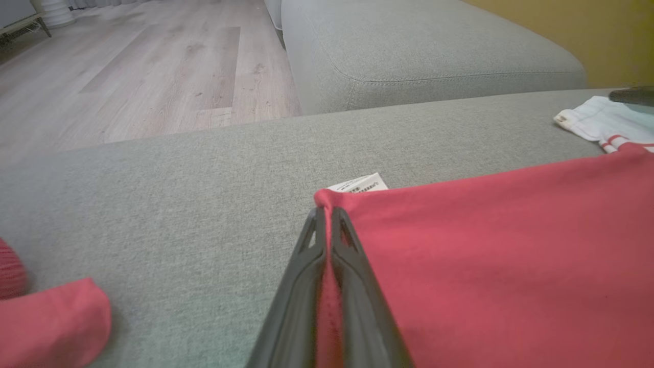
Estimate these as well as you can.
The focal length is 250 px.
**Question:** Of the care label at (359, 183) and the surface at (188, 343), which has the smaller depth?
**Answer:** surface at (188, 343)

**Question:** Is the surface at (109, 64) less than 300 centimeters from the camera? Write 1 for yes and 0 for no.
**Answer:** 1

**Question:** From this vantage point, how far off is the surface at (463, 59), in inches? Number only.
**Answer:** 17.0

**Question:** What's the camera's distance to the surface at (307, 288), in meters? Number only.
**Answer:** 0.069

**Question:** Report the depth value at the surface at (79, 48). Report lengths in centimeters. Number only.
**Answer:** 152.2

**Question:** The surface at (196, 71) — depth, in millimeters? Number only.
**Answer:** 1233

